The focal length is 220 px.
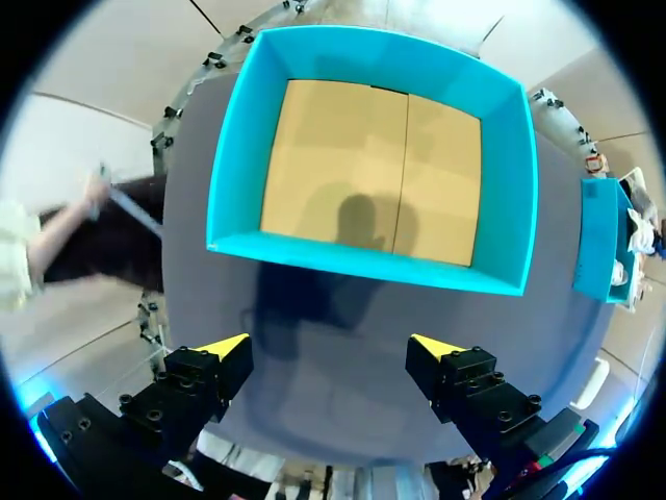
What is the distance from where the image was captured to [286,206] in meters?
0.333

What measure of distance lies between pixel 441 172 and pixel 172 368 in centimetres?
38.8

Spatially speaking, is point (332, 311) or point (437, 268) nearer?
point (437, 268)

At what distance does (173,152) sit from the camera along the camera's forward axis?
1.101 ft

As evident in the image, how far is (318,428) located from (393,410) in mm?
183

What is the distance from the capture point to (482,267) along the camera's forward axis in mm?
289

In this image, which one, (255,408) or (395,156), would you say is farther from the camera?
(255,408)

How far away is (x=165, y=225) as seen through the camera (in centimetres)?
36.0

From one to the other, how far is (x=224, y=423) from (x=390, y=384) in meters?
0.485

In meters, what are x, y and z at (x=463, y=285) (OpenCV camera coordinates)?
(0.136, 0.032, 0.196)

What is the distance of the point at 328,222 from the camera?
0.332 m

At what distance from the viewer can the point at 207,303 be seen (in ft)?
1.231

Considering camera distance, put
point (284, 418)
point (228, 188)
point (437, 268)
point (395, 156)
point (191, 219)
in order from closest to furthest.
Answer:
point (228, 188), point (437, 268), point (395, 156), point (191, 219), point (284, 418)

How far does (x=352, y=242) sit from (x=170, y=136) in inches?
61.13

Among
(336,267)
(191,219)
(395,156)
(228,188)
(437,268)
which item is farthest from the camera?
(191,219)

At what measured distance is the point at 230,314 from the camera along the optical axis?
37.4 centimetres

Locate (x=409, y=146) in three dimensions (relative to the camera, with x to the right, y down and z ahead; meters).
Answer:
(0.125, -0.173, 0.304)

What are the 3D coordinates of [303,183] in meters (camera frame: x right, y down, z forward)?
(-0.043, -0.110, 0.326)

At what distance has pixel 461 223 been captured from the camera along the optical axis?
1.039 feet

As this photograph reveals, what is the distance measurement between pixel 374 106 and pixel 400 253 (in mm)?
245

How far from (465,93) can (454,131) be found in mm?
78

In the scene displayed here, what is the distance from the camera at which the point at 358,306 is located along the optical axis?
0.352 meters
